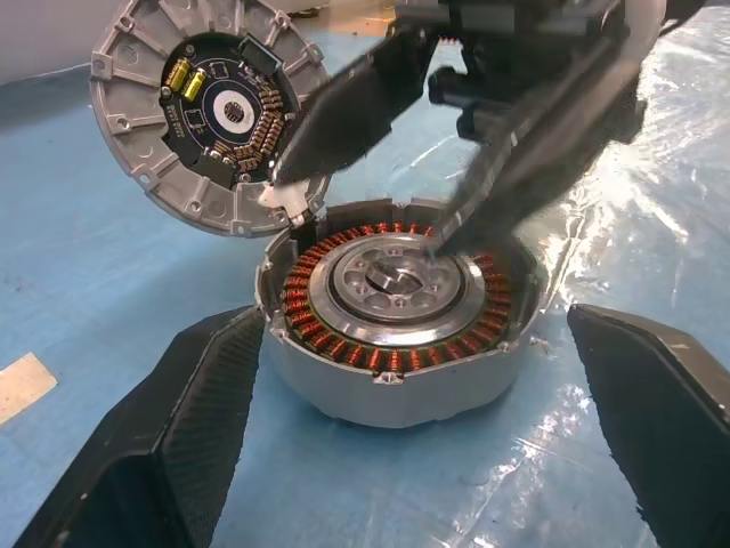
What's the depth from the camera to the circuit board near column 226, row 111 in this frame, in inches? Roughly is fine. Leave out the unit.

6

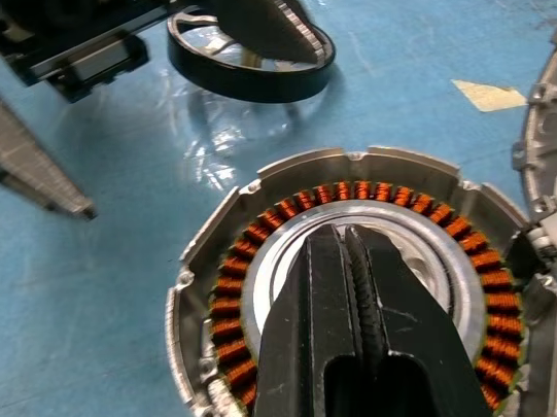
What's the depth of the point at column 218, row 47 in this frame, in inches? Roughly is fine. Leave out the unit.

8

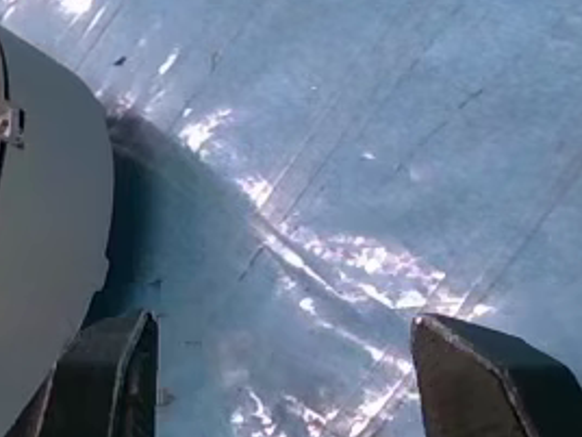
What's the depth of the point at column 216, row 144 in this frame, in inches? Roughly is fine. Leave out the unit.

6

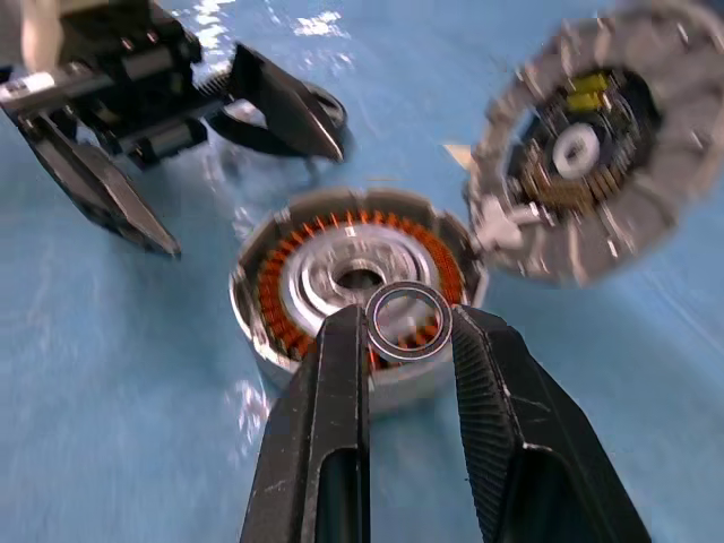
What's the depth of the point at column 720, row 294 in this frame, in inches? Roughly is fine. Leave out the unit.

8

